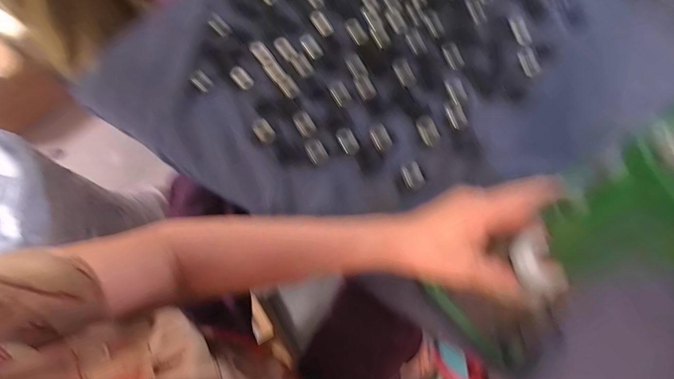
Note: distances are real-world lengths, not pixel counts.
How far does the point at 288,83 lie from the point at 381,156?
0.170m

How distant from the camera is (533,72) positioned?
42.9 centimetres

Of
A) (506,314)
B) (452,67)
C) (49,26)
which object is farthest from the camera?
(49,26)

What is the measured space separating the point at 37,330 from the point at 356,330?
0.335m

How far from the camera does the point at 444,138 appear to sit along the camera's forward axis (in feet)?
1.300

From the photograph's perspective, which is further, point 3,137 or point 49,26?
point 49,26

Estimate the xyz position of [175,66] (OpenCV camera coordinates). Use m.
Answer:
(-0.236, -0.180, 0.466)

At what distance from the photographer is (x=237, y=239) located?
0.290 meters

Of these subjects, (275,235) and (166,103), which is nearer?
(275,235)

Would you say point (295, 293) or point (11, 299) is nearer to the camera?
point (11, 299)

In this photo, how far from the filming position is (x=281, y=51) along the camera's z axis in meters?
0.467

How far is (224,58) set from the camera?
478 mm

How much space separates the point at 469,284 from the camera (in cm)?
26.6

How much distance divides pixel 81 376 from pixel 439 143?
0.383 meters

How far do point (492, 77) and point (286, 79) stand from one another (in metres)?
0.278

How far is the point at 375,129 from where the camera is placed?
1.306ft

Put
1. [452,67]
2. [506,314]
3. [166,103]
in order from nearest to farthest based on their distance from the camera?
[506,314], [452,67], [166,103]

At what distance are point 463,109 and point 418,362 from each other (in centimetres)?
56.3

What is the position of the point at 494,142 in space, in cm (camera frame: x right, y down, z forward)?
(19.4, -5.8, 39.2)

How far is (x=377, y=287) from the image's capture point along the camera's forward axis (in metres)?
0.361

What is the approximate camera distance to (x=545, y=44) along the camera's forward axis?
446 millimetres

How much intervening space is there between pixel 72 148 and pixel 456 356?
3.901 feet

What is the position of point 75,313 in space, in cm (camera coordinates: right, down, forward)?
(-16.9, 8.0, 20.6)
